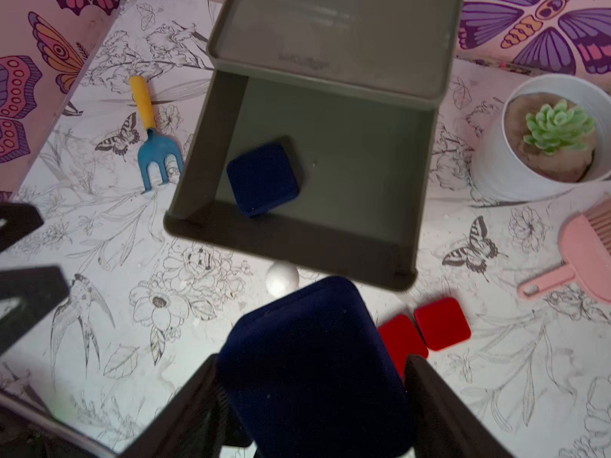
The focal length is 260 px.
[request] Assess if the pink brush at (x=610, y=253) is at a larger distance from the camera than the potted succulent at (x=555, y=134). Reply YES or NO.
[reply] YES
